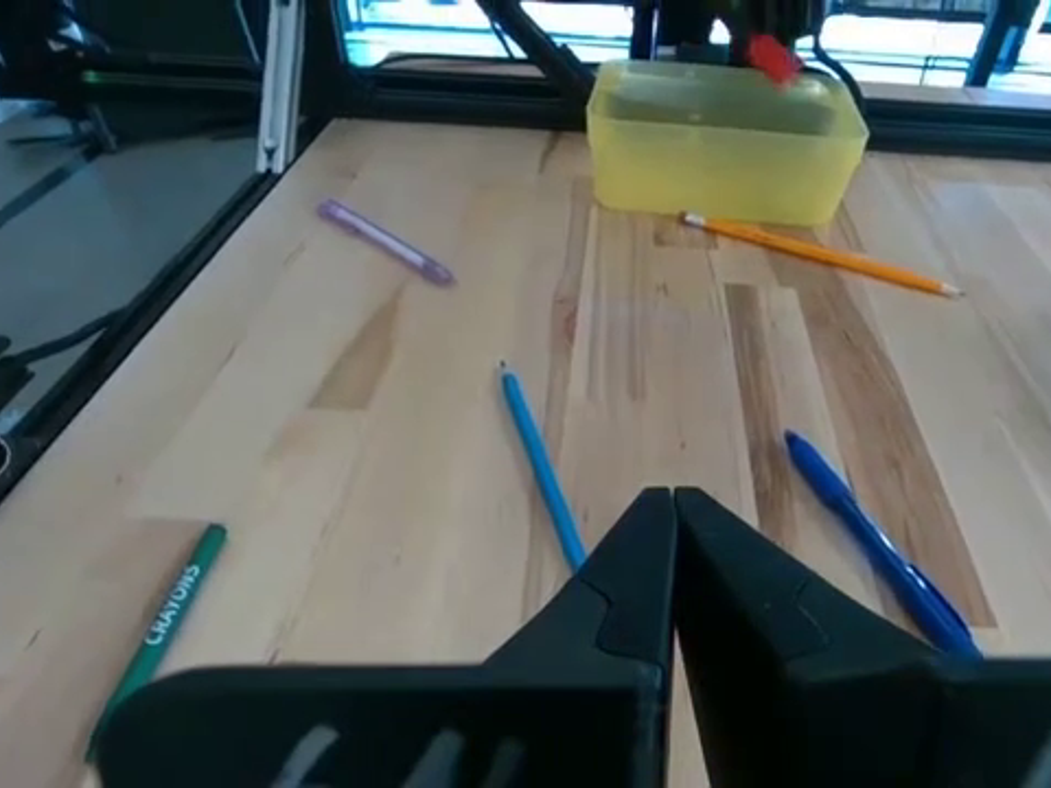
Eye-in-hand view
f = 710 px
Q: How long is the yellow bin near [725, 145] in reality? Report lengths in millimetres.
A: My estimate is 179 mm.
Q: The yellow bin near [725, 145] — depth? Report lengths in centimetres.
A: It's about 45.8 cm away.
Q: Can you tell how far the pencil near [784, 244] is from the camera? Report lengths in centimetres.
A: Estimated at 46.5 cm.
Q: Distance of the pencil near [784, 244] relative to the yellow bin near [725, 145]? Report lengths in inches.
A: Roughly 2.9 in in a straight line.
